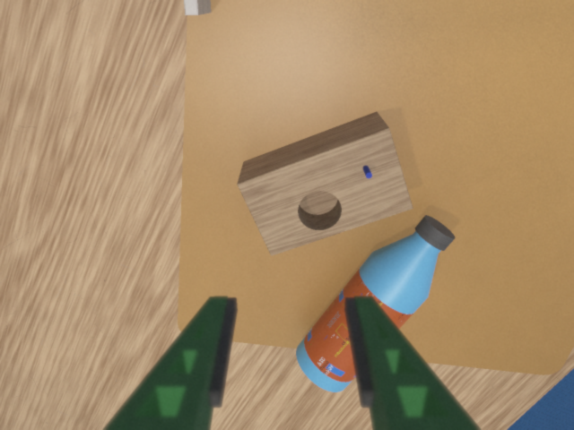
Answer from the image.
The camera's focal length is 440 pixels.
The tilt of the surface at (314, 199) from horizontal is 0°.
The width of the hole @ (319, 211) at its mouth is 33 mm.
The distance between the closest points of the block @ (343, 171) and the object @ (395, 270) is 25 mm.
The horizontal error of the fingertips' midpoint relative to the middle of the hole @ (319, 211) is 84 mm.
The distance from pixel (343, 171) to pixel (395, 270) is 98 mm.
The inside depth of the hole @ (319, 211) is 28 mm.
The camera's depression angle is 64°.
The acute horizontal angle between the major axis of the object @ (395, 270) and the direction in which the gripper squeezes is 59°.
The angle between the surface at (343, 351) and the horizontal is 18°.
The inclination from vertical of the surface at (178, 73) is 90°.
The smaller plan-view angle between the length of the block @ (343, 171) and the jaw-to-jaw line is 21°.
